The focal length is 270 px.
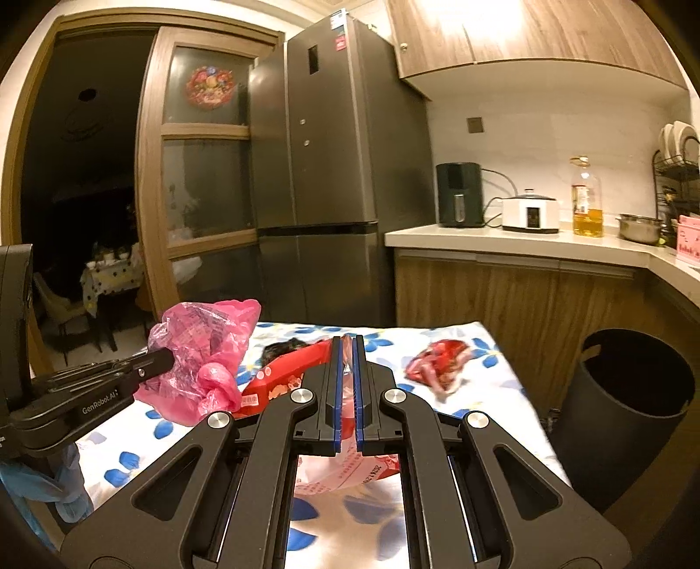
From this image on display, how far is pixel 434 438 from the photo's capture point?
0.205ft

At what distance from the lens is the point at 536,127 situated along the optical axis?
3.007 feet

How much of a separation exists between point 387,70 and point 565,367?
4.594ft

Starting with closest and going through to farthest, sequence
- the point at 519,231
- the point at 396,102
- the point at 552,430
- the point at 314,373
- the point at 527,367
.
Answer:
the point at 314,373, the point at 552,430, the point at 527,367, the point at 519,231, the point at 396,102

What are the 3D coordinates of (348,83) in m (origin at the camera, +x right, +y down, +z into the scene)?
(0.004, -0.711, 0.782)

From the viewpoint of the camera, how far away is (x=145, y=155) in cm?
85.9

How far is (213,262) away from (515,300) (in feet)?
4.488

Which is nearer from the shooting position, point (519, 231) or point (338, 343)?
point (338, 343)

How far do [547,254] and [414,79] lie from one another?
3.153 feet

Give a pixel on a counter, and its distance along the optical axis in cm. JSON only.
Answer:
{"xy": [525, 243], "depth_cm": 68.2}

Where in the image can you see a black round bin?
[626,407]

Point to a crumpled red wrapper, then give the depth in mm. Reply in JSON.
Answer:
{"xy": [438, 363], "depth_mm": 334}

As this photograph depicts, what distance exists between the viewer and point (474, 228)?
1046mm

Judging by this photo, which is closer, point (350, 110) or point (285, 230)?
point (350, 110)

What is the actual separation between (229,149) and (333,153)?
733mm

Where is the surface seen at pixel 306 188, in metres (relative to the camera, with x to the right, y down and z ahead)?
(-0.162, -0.365, 1.030)

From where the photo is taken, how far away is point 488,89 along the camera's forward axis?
96.7cm

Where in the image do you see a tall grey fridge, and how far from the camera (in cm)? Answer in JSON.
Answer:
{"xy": [333, 175], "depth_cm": 93.3}

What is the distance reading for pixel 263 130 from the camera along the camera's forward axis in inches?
44.54

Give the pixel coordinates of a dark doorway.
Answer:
(79, 197)

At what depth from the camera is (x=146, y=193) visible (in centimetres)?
90.5

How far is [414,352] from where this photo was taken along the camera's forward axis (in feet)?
1.514
